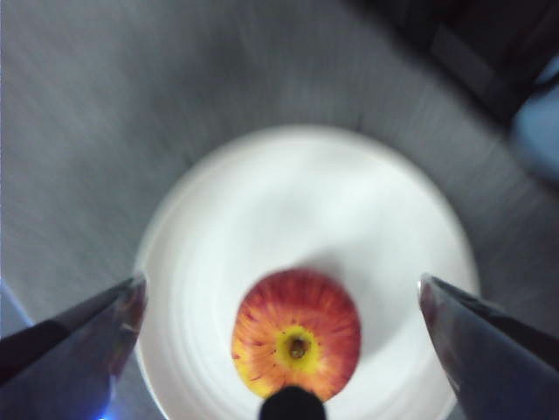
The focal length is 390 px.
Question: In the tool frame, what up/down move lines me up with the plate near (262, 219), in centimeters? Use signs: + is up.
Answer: -2.5

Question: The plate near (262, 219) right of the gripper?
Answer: no

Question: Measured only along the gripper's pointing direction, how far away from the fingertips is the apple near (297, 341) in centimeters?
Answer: 3.6

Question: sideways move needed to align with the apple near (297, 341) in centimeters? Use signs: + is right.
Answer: +0.5

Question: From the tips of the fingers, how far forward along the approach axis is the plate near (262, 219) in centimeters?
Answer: 11.7

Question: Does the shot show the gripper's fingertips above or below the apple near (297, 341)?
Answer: above

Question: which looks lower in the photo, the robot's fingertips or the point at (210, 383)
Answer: the point at (210, 383)

